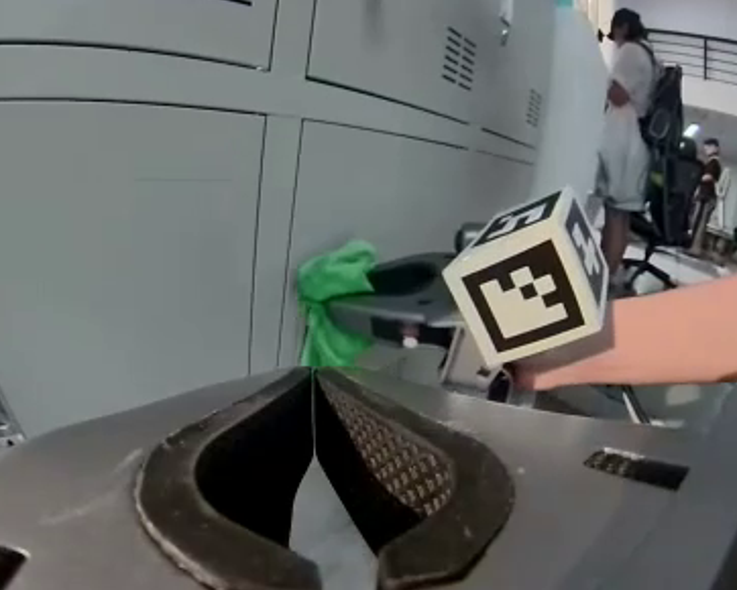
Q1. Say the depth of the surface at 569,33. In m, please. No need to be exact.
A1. 0.47 m

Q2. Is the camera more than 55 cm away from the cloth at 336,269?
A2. no

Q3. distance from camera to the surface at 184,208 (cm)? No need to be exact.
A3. 17 cm

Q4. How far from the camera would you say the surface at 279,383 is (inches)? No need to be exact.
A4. 4 in

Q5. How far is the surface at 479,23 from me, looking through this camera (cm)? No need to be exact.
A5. 29 cm

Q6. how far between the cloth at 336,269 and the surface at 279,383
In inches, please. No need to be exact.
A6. 6 in

